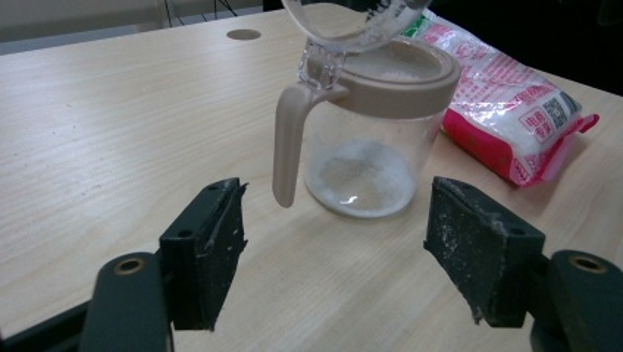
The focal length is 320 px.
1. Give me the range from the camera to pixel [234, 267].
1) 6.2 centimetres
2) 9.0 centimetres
2
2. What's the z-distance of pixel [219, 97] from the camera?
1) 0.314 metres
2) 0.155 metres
1
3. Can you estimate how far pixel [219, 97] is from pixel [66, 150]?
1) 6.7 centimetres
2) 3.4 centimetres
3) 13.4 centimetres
3
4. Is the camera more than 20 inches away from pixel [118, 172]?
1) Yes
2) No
2
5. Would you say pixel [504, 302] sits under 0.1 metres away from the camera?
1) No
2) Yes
2
